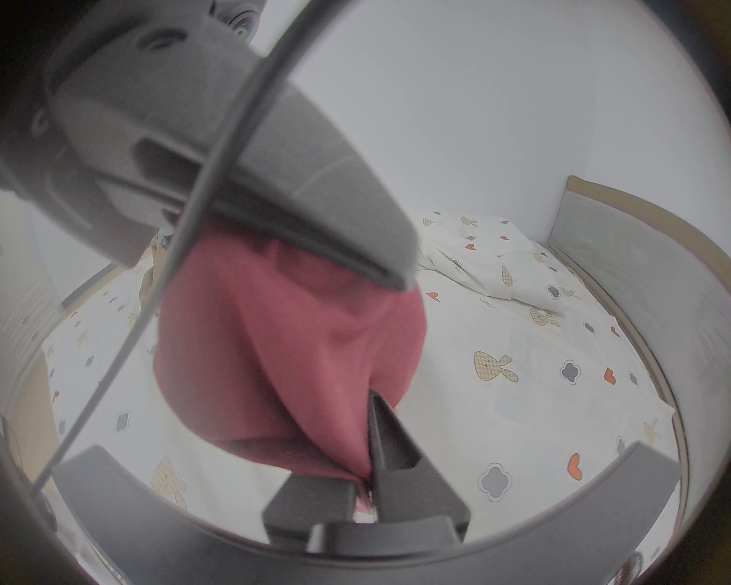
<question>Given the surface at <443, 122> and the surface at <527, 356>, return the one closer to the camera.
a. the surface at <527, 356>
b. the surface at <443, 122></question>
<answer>a</answer>
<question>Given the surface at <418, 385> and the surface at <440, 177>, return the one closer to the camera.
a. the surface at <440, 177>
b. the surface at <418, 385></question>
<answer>b</answer>
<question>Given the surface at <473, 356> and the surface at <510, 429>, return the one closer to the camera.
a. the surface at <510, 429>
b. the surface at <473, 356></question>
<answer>a</answer>
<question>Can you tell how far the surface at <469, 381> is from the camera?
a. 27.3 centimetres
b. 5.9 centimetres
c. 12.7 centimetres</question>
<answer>a</answer>
